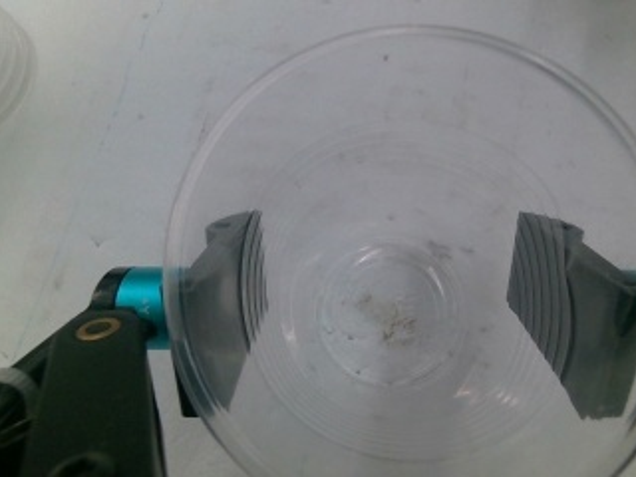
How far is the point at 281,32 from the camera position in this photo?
0.183 m

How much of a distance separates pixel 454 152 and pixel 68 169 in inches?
5.87

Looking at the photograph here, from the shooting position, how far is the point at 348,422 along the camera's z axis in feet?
0.406

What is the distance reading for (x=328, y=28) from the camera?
0.596ft

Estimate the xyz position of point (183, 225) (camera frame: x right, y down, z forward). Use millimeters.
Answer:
(-48, -5, 159)

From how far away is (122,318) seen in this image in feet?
0.242

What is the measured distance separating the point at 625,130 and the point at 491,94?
52mm

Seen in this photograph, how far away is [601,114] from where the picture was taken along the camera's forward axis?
0.518 feet

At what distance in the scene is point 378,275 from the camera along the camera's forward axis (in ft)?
0.495

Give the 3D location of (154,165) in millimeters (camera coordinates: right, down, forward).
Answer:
(-63, -28, 172)

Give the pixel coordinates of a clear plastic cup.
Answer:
(406,247)

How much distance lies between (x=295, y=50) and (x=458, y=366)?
0.455 feet

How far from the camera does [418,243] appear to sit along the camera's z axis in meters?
0.152

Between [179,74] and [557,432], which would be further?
[179,74]

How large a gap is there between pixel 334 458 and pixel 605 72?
0.573 feet

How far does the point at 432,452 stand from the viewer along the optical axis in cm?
11.8

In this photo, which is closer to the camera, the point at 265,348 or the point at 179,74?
the point at 265,348

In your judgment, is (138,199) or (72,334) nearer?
(72,334)
